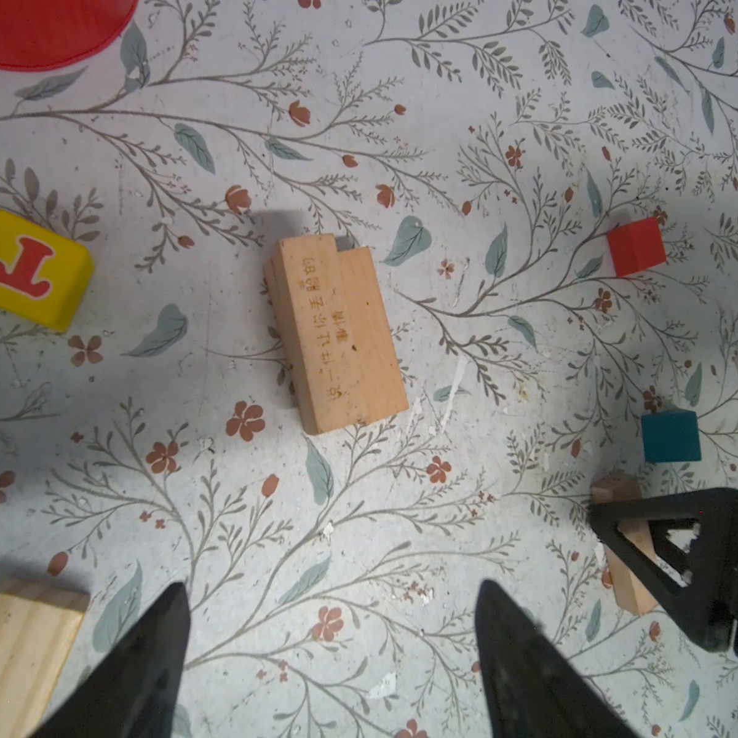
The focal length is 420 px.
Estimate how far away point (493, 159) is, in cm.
24.8
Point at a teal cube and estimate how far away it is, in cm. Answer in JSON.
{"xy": [669, 428], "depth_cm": 27.6}
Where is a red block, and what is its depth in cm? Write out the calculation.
Position in the image: (636, 242)
Edges: (611, 255), (661, 239)
Size in the image = √((661 - 611)² + (255 - 239)²) = 52 px
Physical size ≈ 3.3 cm
Distance from the camera = focal length × physical size / size in the image = 420 × 3.3 / 52 = 26.7 cm
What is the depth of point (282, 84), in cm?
20.1
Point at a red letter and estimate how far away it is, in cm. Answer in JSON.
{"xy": [13, 275], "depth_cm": 14.0}
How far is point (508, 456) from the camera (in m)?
0.238
